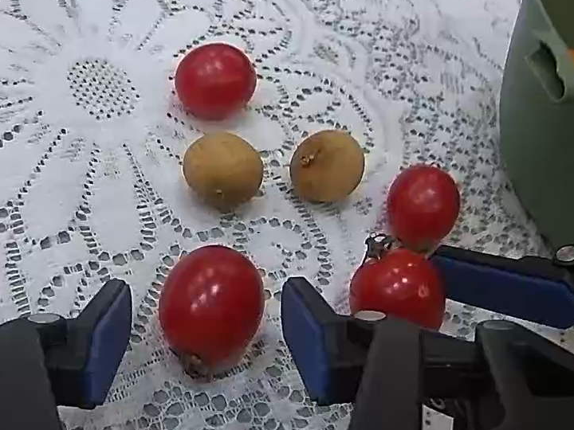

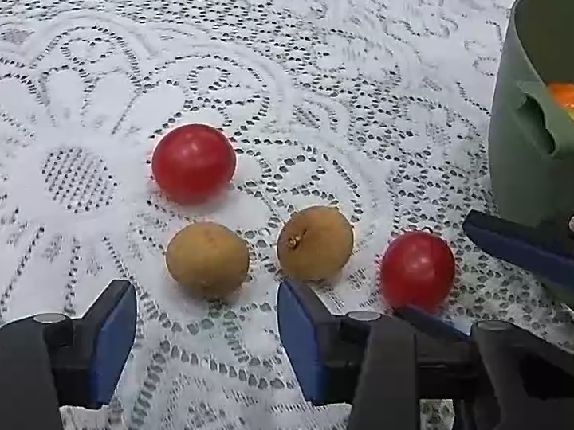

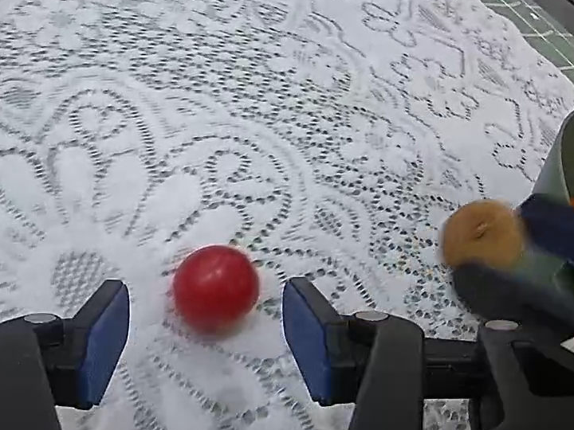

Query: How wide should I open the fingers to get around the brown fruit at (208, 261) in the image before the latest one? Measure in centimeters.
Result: Close to 2.8 centimetres.
